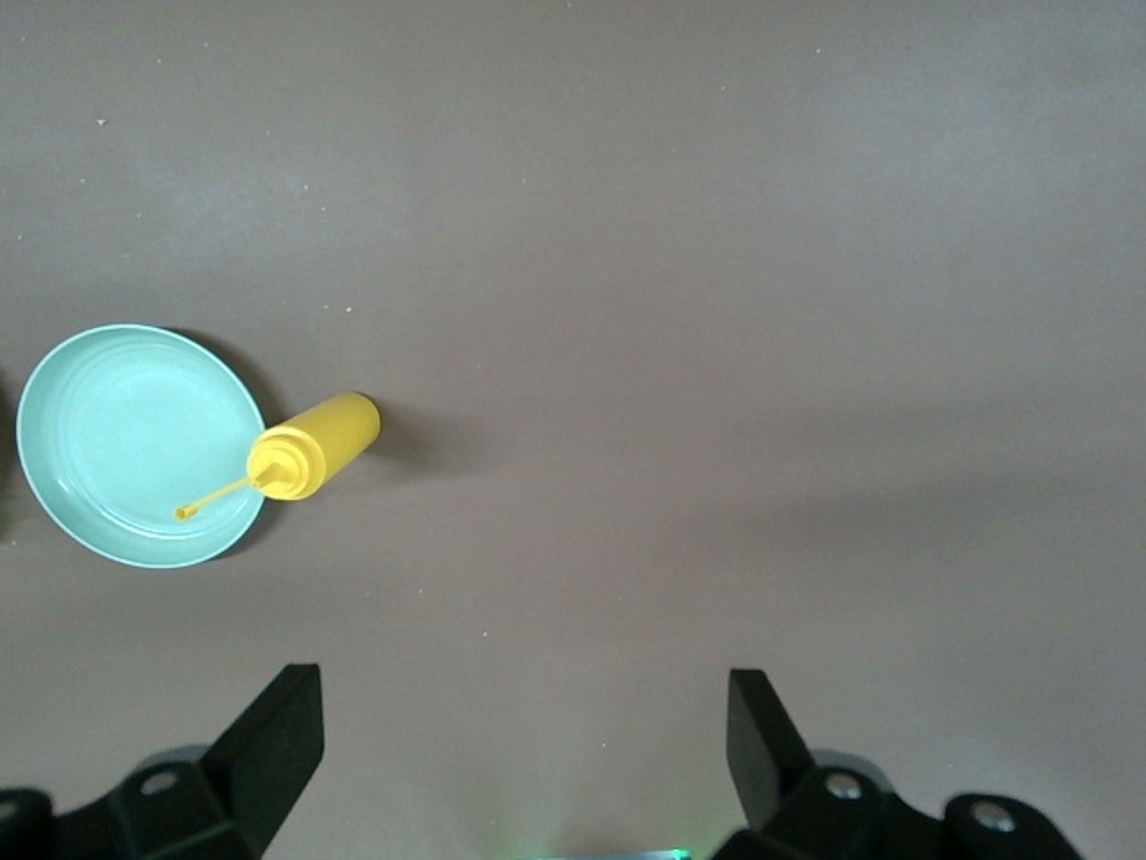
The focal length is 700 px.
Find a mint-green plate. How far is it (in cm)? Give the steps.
Location: (136, 421)
Edge pixels: (137, 565), (142, 326)
Size in the image = √((142 - 137)² + (565 - 326)²) = 239 px
Physical size ≈ 19.6 cm
Distance from the camera = focal length · physical size / size in the image = 700 · 19.6 / 239 = 57.4 cm
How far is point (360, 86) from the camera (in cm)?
50.7
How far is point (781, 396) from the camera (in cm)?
55.8
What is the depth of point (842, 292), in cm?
54.0
